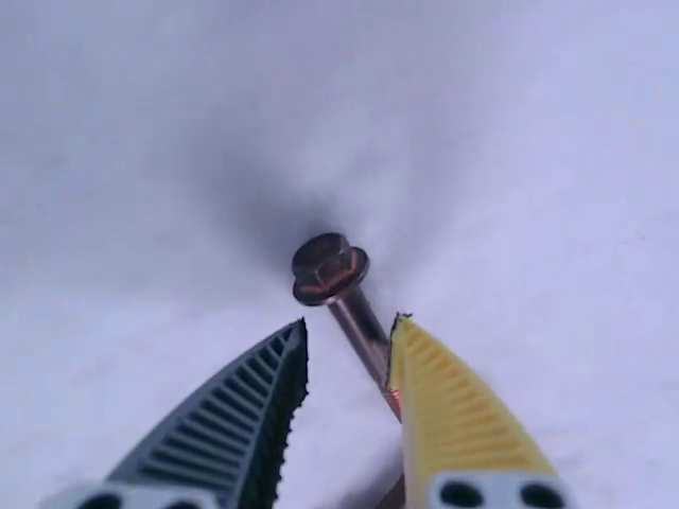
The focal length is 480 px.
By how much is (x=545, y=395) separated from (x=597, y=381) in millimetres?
17

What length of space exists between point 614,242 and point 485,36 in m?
0.070

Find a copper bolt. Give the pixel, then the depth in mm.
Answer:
(330, 267), 122 mm

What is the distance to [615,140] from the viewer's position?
5.10 inches

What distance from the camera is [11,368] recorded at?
0.136 m

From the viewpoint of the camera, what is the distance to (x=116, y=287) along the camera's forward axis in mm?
131

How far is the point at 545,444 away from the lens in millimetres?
164

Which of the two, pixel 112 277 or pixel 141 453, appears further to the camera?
pixel 112 277

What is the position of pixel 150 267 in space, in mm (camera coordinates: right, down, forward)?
(-52, 3, 130)

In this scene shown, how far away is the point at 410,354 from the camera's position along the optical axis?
112 mm

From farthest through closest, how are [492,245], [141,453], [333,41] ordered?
[492,245] > [333,41] > [141,453]

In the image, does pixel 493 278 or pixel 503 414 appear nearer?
pixel 503 414

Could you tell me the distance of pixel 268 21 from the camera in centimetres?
11.3

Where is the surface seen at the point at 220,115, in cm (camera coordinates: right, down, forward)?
(-3.0, -3.5, 11.9)

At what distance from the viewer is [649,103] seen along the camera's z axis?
12.7cm

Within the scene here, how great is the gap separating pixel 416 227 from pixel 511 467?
6.9 centimetres

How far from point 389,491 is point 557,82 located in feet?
0.449

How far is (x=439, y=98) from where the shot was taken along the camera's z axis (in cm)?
12.2
